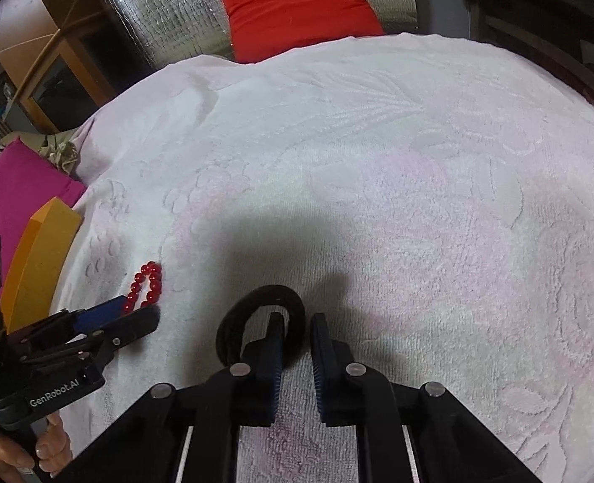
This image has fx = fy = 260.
Tell me the distance from the viewpoint to the surface at (399, 81). Round it. Tell me briefly.

Around 23 centimeters.

Camera-to-surface at (142, 301) range? Round it. Tell me briefly.

Its depth is about 18 centimeters.

Which lies at a shorter distance from the camera: the surface at (393, 417) or the surface at (420, 278)? Tell me briefly.

Looks like the surface at (393, 417).

Please compute the straight-line distance between the surface at (321, 332) and the surface at (399, 81). Round it. Tell me briefly.

I get 28 centimeters.

depth of the surface at (323, 186)
Round it. Tell me briefly.

Estimated at 17 centimeters.

What depth would a depth sensor at the camera report for the surface at (321, 332)? Round it. Tell me briefly.

That's 10 centimeters.

how far away is the surface at (166, 372) from the camera in this shot
Round it. Tell me briefly.

The surface at (166, 372) sits about 14 centimeters away.

In the actual world, the surface at (323, 186) is how far from the surface at (393, 417)? Round it. Tell me briefly.

About 15 centimeters.

